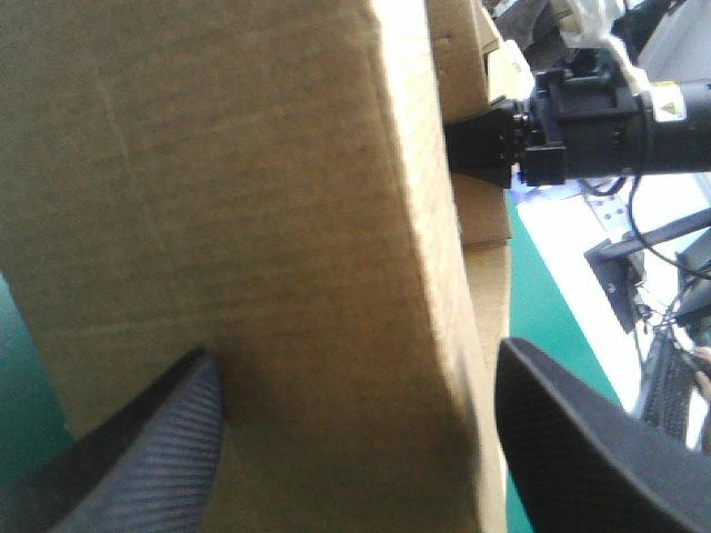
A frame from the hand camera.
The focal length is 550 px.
Input: does the camera sit more than 0.2 meters from the spot at pixel column 480, row 468
Options: No | Yes
Output: No
Input: How far off is the spot at pixel column 283, row 373 from whoever took this picture?
Options: 0.116 meters | 0.211 meters | 0.383 meters | 0.697 meters
Output: 0.116 meters
Input: How far is the spot at pixel column 89, row 292 from where the picture was taken?
Options: 0.123 meters | 0.082 meters
Output: 0.123 meters
Input: How far is the spot at pixel column 451, row 478 from where the picture was taken?
Options: 0.114 meters | 0.172 meters | 0.257 meters
Output: 0.114 meters
Input: How far off is the spot at pixel column 600, row 500 from whoever took this picture?
Options: 0.119 meters | 0.046 meters | 0.192 meters | 0.074 meters
Output: 0.074 meters
Input: Estimate how far from the lens the spot at pixel column 77, row 157 is.
Options: 0.169 meters | 0.073 meters | 0.111 meters | 0.257 meters
Output: 0.111 meters
Input: Estimate the distance between the camera and the spot at pixel column 358, row 295.
Options: 0.104 meters | 0.028 meters | 0.054 meters | 0.201 meters
Output: 0.104 meters
